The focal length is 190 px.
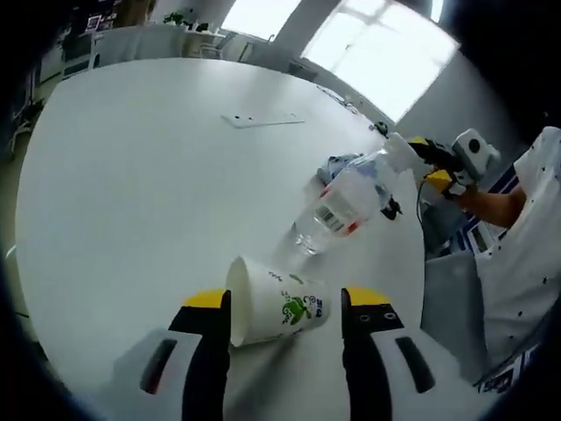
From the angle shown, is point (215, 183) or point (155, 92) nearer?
point (215, 183)

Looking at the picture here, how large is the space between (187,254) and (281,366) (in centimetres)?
14.8

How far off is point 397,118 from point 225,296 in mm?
2651

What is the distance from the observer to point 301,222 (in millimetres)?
212

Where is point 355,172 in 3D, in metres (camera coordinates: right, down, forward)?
(0.067, -0.035, 0.155)

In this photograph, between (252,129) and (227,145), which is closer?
(227,145)

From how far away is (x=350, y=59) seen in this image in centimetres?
177.5

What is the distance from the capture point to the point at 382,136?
141.5cm

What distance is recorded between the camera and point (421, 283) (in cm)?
34.4

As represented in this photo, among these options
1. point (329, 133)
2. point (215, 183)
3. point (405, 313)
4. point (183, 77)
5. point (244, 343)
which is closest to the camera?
point (244, 343)

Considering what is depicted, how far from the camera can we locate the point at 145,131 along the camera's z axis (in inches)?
8.70

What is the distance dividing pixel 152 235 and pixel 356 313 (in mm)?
187

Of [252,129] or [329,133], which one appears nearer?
[252,129]

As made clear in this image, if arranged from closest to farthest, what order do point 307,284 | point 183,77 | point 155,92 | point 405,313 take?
1. point 307,284
2. point 405,313
3. point 155,92
4. point 183,77

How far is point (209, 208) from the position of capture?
0.21 m

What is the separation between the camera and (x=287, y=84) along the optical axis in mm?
831

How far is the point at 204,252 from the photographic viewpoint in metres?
0.18

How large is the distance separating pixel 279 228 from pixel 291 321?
13.5 cm

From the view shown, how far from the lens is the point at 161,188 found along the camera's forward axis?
7.44 inches

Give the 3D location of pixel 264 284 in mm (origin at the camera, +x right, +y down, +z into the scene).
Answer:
(-11, 52, 121)

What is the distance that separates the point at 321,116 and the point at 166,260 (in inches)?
28.80

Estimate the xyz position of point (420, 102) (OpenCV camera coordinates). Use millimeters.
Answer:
(1742, -1353, 1519)

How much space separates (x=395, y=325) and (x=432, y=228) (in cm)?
237.0
